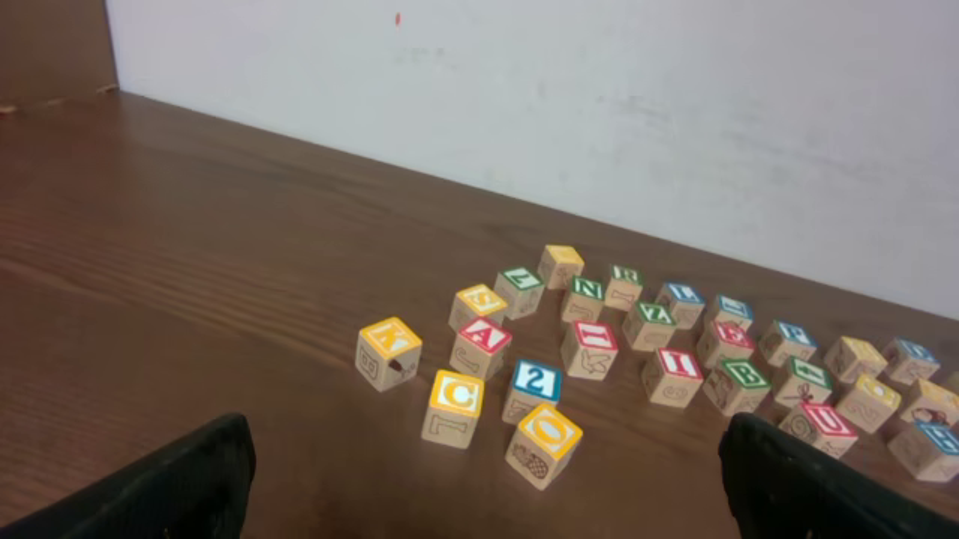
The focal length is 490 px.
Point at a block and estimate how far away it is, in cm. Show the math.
Location: (547, 434)
Opposite edges: (520, 473), (564, 417)
Size in pixels = sqrt((564 - 520)^2 + (473 - 417)^2) = 71 px
True size: about 4.0 cm
Depth = focal length * true size / size in pixels = 490 * 4.0 / 71 = 27.6 cm
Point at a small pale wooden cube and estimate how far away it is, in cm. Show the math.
Location: (670, 375)
Opposite edges: (642, 372), (702, 383)
Size in pixels = sqrt((702 - 642)^2 + (383 - 372)^2) = 61 px
True size: about 4.3 cm
Depth = focal length * true size / size in pixels = 490 * 4.3 / 61 = 34.5 cm
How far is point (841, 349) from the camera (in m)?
0.446
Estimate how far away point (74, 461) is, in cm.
23.0
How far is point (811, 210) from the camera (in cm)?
57.9
